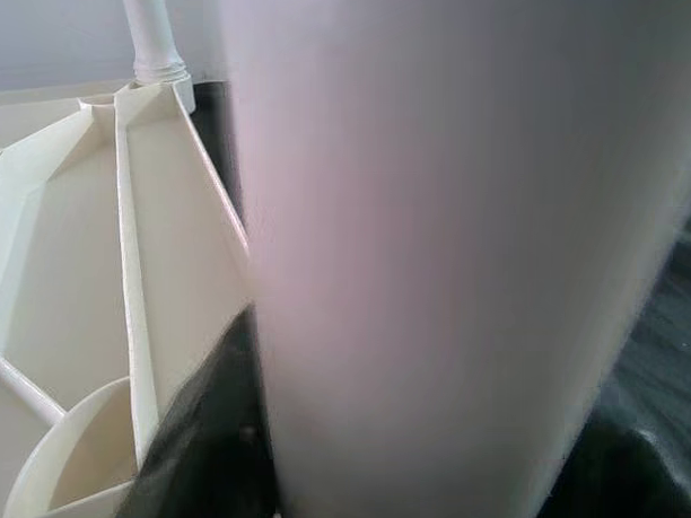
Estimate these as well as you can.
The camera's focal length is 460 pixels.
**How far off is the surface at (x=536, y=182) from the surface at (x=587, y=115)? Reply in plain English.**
The vector from the surface at (x=587, y=115) to the surface at (x=536, y=182) has a length of 0.8 centimeters.

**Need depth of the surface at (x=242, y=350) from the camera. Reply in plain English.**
The distance between the lens and the surface at (x=242, y=350) is 6.5 centimeters.

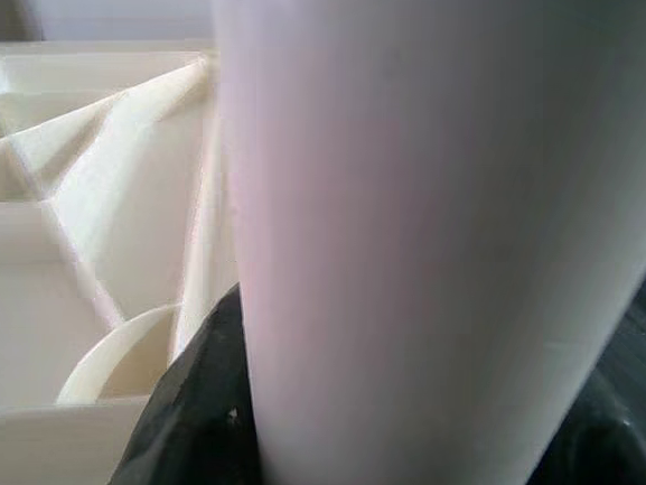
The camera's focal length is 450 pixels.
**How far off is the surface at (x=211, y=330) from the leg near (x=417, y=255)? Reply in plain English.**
The vector from the leg near (x=417, y=255) to the surface at (x=211, y=330) has a length of 3.5 centimeters.

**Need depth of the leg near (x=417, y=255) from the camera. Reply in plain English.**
The distance between the lens and the leg near (x=417, y=255) is 4.8 centimeters.

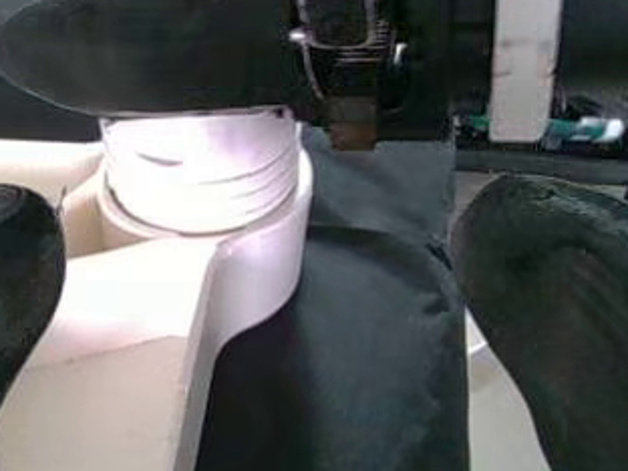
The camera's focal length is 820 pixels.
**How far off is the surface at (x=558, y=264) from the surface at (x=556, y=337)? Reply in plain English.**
The vector from the surface at (x=556, y=337) to the surface at (x=558, y=264) has a length of 0.7 centimeters.

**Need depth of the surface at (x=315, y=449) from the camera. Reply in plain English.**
The distance between the lens and the surface at (x=315, y=449) is 21.9 centimeters.

